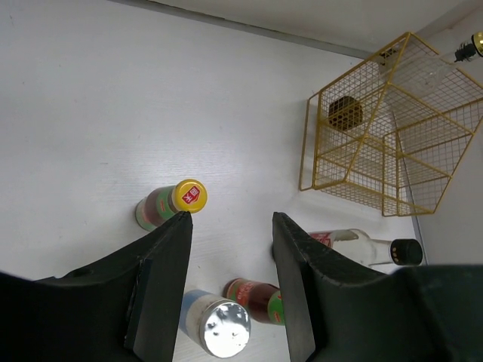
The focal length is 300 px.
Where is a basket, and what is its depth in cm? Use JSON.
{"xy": [401, 173], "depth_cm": 75.8}
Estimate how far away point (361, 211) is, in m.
0.659
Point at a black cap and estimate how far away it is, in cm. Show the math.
Position in the image: (406, 250)
Edges: (390, 252), (422, 252)
Span in pixels = 422 - 390 = 32 px
Real span ≈ 3.5 cm
Distance = focal length · real span / span in pixels = 300 · 3.5 / 32 = 32.8 cm
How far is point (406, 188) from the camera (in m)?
0.758
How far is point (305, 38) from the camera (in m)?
0.687
